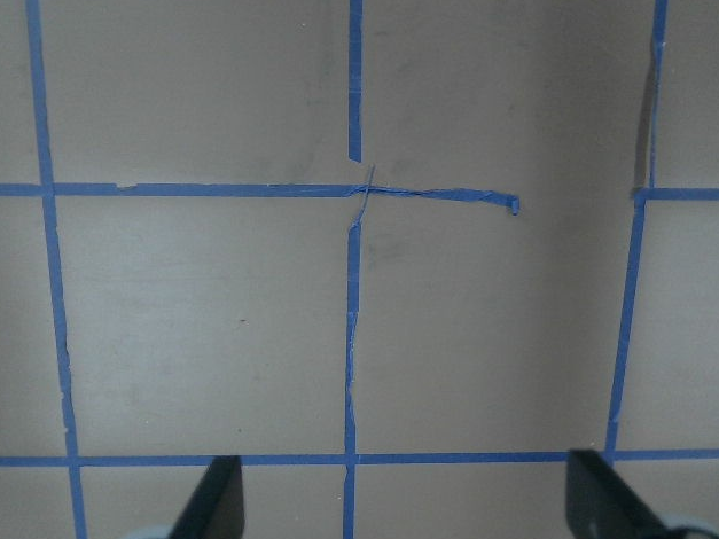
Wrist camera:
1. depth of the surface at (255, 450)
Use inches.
19.2
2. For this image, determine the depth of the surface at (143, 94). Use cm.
41.7
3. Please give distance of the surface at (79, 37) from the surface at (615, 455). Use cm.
58.3
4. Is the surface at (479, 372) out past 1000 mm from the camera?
no
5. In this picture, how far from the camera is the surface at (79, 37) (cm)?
40.6
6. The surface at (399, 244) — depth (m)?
0.450
